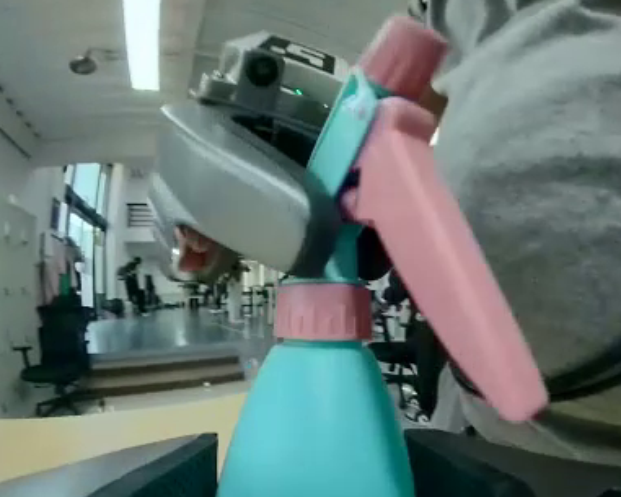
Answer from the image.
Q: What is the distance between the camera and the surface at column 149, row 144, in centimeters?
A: 280.1 cm from the camera.
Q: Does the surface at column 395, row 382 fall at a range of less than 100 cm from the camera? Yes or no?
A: no
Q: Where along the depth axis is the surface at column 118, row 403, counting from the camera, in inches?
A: Approximately 67.7 in.
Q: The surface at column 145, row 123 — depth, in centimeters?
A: Roughly 260.2 cm from the viewpoint.
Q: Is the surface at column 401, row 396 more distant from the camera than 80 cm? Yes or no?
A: yes
